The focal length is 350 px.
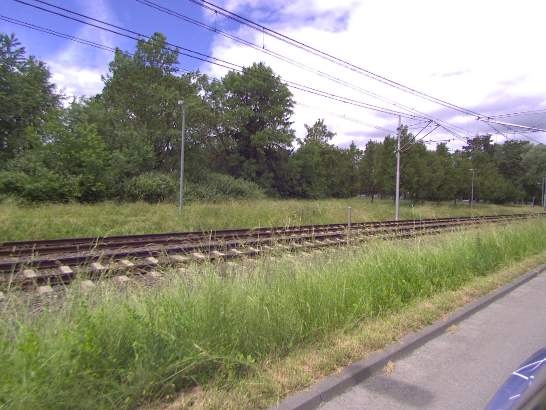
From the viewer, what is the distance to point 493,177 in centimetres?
6592

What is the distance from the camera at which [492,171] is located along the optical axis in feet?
217

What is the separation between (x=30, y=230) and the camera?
497 inches

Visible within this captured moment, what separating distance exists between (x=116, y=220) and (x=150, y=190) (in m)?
8.48

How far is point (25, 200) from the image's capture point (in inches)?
708

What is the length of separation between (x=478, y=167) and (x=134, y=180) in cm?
5778

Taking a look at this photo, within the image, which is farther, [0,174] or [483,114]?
[483,114]

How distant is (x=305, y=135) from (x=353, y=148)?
12.7 m

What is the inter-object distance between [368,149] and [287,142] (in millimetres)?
20541

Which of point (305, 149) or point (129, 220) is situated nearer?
point (129, 220)

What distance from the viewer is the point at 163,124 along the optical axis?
29366 millimetres

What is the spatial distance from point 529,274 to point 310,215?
16.7 meters

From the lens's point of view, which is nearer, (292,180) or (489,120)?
(489,120)

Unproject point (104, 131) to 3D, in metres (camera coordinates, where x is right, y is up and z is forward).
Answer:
(-12.44, 5.20, 24.88)

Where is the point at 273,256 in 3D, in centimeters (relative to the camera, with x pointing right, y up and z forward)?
(-1, -128, 915)

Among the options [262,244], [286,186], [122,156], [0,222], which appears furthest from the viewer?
[286,186]

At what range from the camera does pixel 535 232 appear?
11.7 m

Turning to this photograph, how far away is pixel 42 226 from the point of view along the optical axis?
41.3 ft

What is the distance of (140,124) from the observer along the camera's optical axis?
30.3 m

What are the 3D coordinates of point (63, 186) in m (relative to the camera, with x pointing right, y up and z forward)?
(-12.60, 1.08, 20.07)

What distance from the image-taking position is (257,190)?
39.1m

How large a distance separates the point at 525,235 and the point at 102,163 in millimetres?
21082

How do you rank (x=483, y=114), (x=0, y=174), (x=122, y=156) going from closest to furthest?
(x=0, y=174) < (x=122, y=156) < (x=483, y=114)
